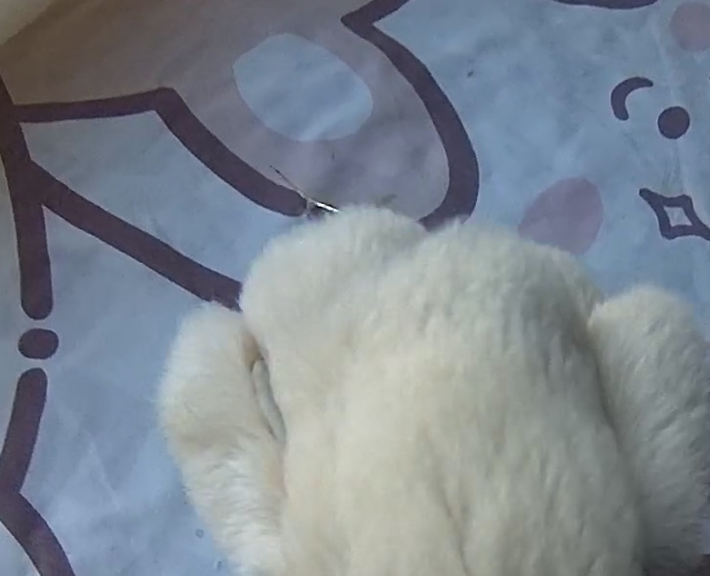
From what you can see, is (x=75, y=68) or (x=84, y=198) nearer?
(x=84, y=198)

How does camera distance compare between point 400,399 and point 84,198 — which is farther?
point 84,198

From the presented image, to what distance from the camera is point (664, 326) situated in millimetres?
121

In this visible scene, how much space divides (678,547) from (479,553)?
3.8cm

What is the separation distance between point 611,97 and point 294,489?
0.888ft

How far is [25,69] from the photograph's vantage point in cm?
30.0

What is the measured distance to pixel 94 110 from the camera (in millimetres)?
287

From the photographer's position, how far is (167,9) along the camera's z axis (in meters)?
0.32

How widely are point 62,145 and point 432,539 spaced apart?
0.801ft

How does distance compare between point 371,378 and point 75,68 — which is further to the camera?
point 75,68

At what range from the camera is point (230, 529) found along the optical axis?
0.11 meters

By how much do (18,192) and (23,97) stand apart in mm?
53

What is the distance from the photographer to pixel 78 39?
1.010 ft

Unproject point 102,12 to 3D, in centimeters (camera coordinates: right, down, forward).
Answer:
(-12.2, -13.3, 31.7)

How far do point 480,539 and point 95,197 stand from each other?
0.22 m

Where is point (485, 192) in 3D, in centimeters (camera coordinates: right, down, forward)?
(5.0, -3.8, 28.1)

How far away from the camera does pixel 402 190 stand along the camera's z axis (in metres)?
0.28

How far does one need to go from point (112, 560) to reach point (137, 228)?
0.12m

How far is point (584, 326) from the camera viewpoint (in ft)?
0.40

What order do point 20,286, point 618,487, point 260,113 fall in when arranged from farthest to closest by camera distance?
point 260,113
point 20,286
point 618,487

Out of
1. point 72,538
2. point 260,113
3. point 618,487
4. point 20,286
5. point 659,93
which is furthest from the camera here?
point 659,93

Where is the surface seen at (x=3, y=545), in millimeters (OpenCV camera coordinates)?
(-117, 78, 206)

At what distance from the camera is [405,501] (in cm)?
9.8
